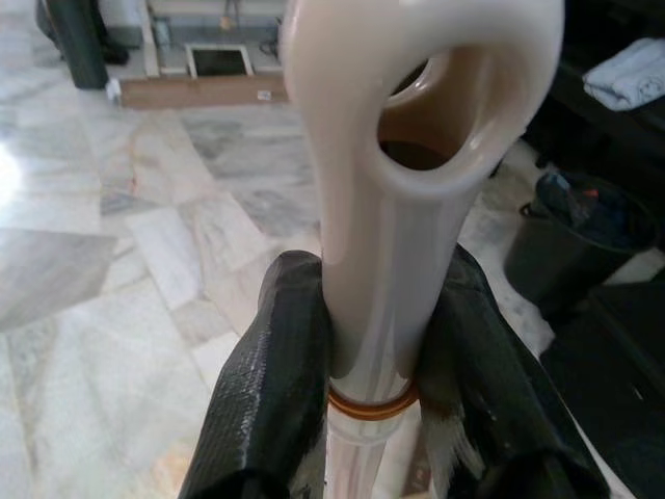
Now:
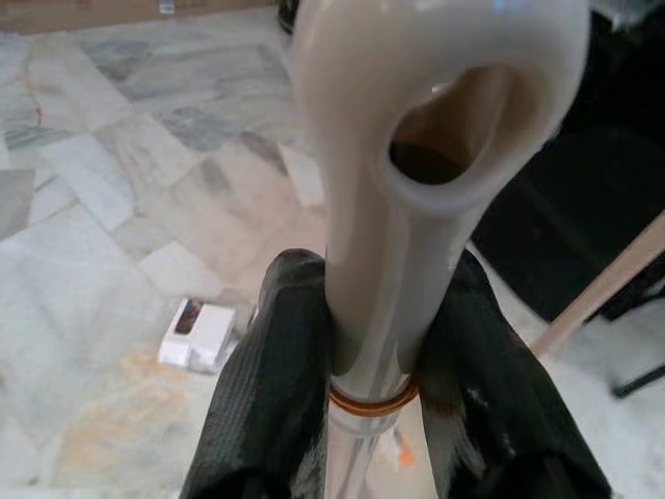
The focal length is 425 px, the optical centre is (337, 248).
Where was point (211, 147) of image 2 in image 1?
[283, 233]
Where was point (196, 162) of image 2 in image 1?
[267, 248]
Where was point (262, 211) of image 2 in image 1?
hidden
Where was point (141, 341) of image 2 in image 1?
[179, 441]
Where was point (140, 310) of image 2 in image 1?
[185, 404]
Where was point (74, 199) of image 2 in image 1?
[146, 271]
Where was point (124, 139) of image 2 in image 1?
[203, 217]
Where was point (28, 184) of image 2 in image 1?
[109, 251]
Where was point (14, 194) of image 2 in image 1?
[94, 261]
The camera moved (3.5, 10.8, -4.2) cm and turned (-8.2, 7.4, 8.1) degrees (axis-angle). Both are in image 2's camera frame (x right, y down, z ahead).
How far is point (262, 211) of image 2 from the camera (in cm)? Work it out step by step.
Match in image 1: hidden, so can't triangulate
Estimated depth: about 105.8 cm
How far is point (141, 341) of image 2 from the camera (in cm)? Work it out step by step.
Match in image 1: (179, 441)
Lens distortion: small
Corrected for the turn = (179, 441) rotated by (8.2, -7.4, -8.1) degrees = (150, 403)
Parallax in y = 403 - 341 = 62 px
Pixels from centre = 403 - 248 = 155 px
Depth = (focal length * move down - pixels from centre * move ahead) / parallax = (425 * 10.8 - 155 * (-4.2)) / 62 = (4590 - (-651)) / 62 = 5241 / 62 = 84.5 cm
